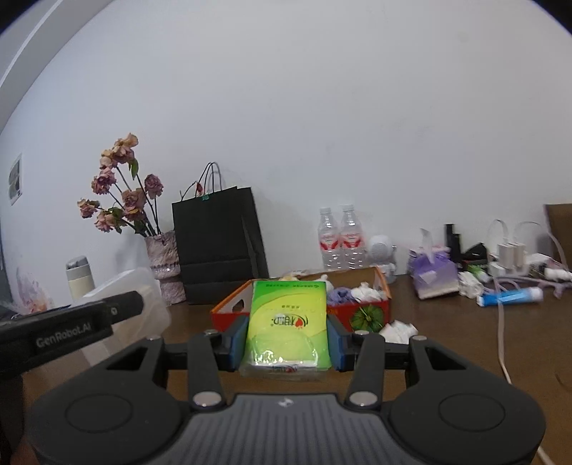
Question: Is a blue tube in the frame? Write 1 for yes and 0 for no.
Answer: 1

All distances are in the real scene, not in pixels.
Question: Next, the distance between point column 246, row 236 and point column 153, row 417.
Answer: I'd say 683mm.

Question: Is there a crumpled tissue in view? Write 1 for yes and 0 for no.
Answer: 1

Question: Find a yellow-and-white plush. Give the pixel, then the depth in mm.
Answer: I can't tell, because I don't see any yellow-and-white plush.

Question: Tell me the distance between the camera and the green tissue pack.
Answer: Somewhere near 133mm.

